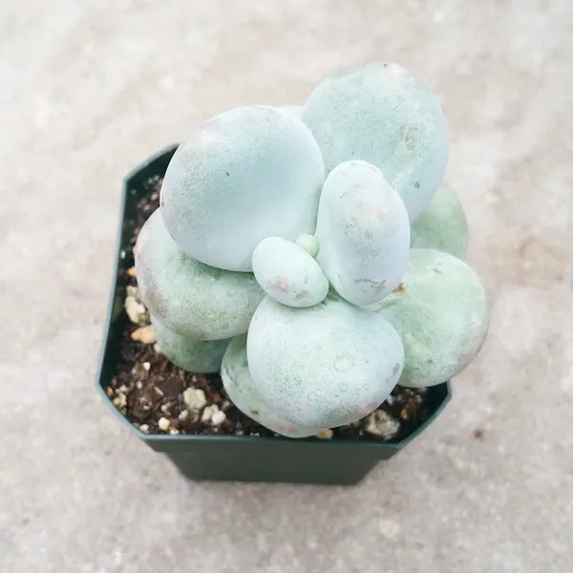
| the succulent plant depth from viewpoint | 160 mm. |
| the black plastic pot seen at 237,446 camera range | 199 mm. |
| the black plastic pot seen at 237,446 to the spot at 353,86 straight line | 76 mm. |
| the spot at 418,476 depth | 254 mm. |
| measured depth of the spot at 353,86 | 165 mm. |
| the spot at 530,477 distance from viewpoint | 253 mm. |
